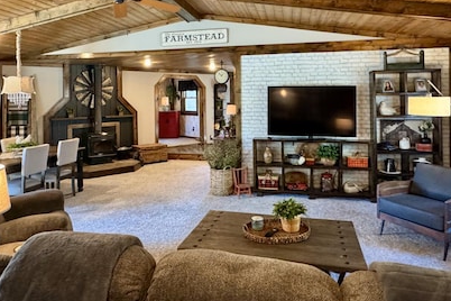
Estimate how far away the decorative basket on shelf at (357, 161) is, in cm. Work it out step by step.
Edges: (346, 161), (369, 161)
Actual size ≈ 36.4 cm
Apparent size = 369 − 346 = 23 px
Focal length ≈ 350 px
Distance from the camera = focal length × actual size ÷ apparent size = 350 × 36.4 ÷ 23 = 553.9 cm
